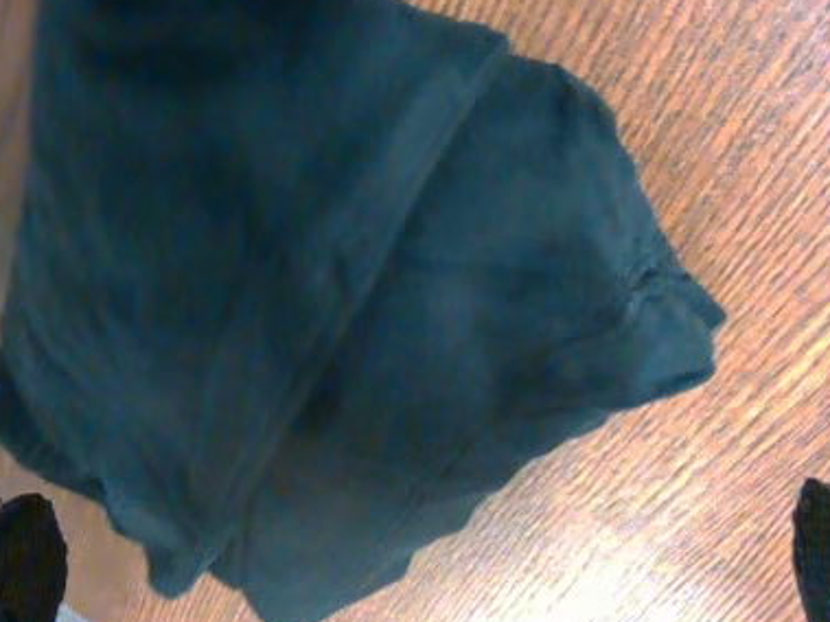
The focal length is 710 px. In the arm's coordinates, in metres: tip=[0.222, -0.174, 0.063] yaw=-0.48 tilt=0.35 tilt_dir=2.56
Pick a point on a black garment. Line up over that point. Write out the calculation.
Black garment: pixel (353, 290)
Going straight down, the gripper lands at: (486, 363)
Error right in the image ≈ -0.025 m
Error up in the image ≈ 0.014 m
Image right, in the arm's axes = (cos(yaw), sin(yaw)) = (cos(-0.48), sin(-0.48)) = (0.887, -0.462)
Image up, in the arm's axes = (-sin(yaw), cos(yaw)) = (0.462, 0.887)
Move = error right × image right + error up × image up = -0.025 × (0.887, -0.462) + 0.014 × (0.462, 0.887) = (-0.016, 0.024) m
Target = tip + move = (0.222, -0.174) + (-0.016, 0.024) = (0.206, -0.150) m
Length of the move = √((-0.016)² + 0.024²) = 0.029 m
Lined up to begin with (within 0.02 m)? 0.029 ≥ 0.02, so no
